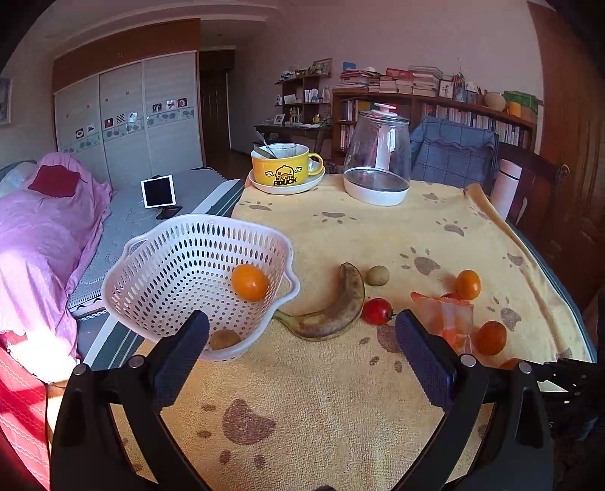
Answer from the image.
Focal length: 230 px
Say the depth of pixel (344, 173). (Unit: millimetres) roughly 485 millimetres
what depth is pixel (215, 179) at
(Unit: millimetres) roughly 1797 millimetres
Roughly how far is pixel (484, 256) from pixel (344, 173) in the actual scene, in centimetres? roughly 33.7 centimetres
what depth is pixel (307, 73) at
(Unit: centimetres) roughly 201.7 centimetres
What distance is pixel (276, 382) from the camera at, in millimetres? roughly 178 millimetres
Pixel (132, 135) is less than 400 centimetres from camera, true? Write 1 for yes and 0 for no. 1
